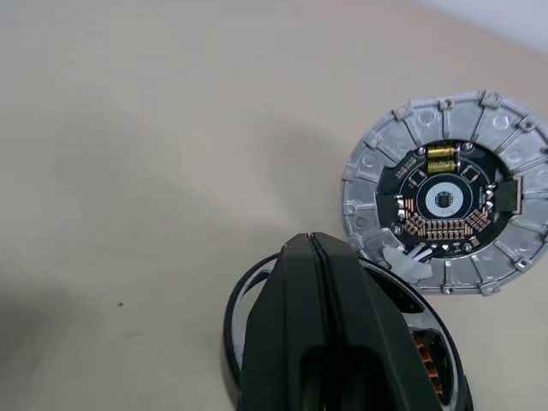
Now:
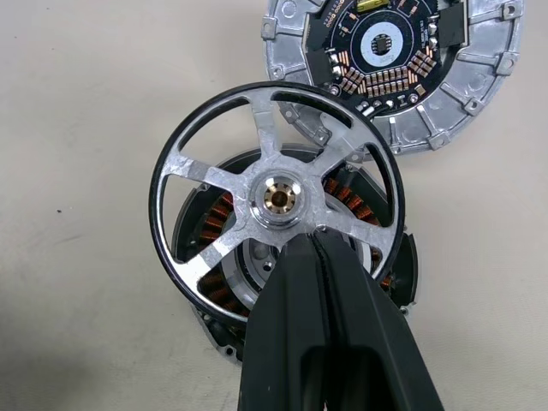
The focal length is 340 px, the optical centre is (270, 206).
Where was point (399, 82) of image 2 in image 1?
[456, 232]
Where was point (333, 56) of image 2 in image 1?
[400, 201]
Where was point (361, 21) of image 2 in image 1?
[429, 179]
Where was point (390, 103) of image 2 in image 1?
[445, 247]
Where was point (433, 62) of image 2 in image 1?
[488, 221]
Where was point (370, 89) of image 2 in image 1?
[429, 233]
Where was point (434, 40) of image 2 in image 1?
[490, 204]
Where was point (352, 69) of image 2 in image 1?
[415, 215]
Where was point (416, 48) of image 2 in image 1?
[474, 207]
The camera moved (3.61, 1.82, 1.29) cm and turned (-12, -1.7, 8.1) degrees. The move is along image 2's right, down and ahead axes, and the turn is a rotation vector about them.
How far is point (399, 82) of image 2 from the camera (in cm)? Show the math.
Same point in image 1: (456, 232)
Lens distortion: small
Without the rotation = (456, 232) rotated by (12, 1.7, -8.1) degrees = (469, 132)
Parallax in x = 469 - 399 = 70 px
Pixels from centre = 469 - 270 = 199 px
Depth = (focal length * move right - pixels from centre * move ahead) / parallax = (340 * 3.61 - 199 * 1.29) / 70 = (1227.4 - 256.71) / 70 = 970.69 / 70 = 13.9 cm
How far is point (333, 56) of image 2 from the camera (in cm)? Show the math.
Same point in image 1: (400, 201)
Lens distortion: small
Without the rotation = (400, 201) rotated by (12, 1.7, -8.1) degrees = (409, 108)
Parallax in x = 409 - 333 = 76 px
Pixels from centre = 409 - 270 = 139 px
Depth = (focal length * move right - pixels from centre * move ahead) / parallax = (340 * 3.61 - 139 * 1.29) / 76 = (1227.4 - 179.31) / 76 = 1048.09 / 76 = 13.8 cm
